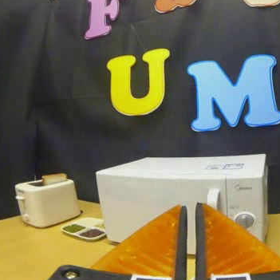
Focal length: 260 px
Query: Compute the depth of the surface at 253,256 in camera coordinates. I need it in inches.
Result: 3.6 inches.
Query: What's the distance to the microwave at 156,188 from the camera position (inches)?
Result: 21.4 inches.
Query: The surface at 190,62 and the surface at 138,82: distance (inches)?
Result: 9.5 inches.
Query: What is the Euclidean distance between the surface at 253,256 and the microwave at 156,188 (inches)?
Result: 17.9 inches.
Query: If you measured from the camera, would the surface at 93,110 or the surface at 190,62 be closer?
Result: The surface at 190,62.
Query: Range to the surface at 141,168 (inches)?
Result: 24.9 inches.
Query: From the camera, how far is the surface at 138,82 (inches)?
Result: 42.2 inches.
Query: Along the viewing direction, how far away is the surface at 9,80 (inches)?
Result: 46.5 inches.
